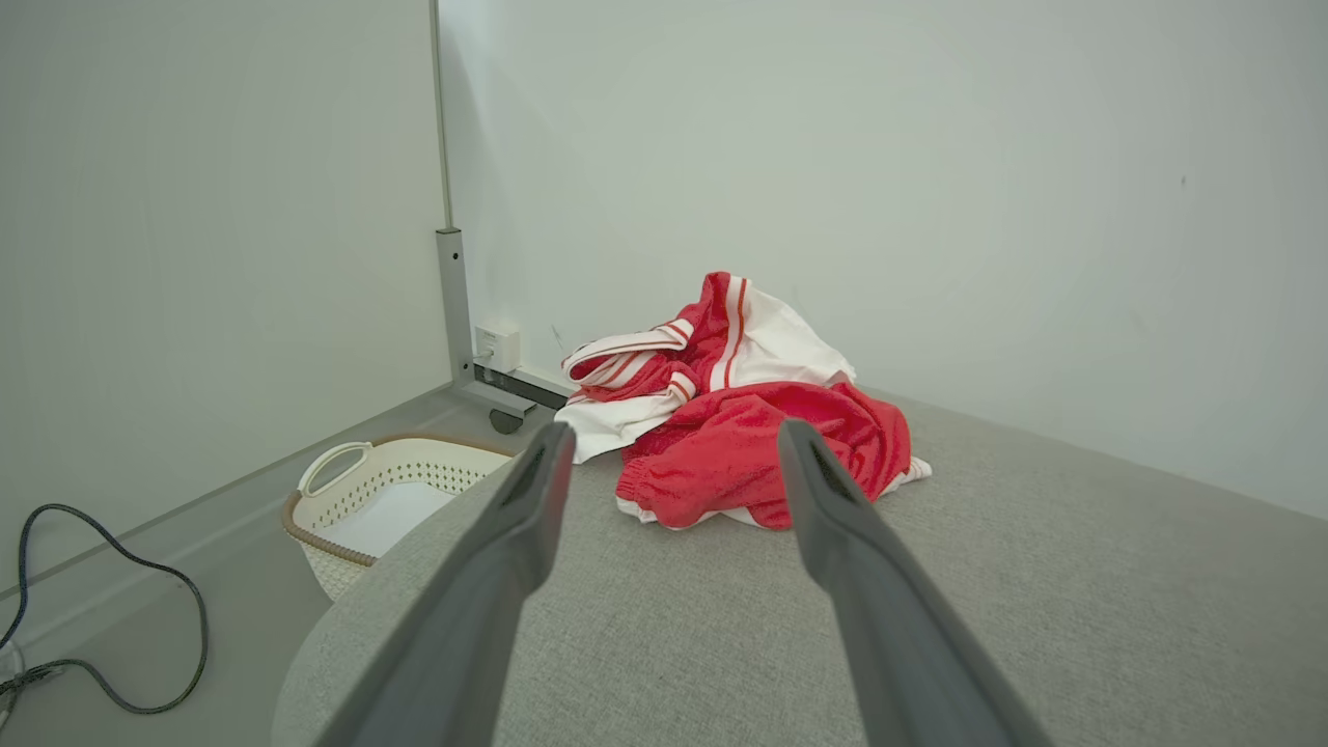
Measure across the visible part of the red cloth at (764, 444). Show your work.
Actual span ≈ 8.6 cm
Endpoints: (763, 526), (765, 383)
Apparent span = √((765 - 763)² + (526 - 383)²) = 143 px
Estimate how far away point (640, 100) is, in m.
0.768
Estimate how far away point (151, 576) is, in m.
0.609
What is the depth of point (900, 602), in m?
0.062
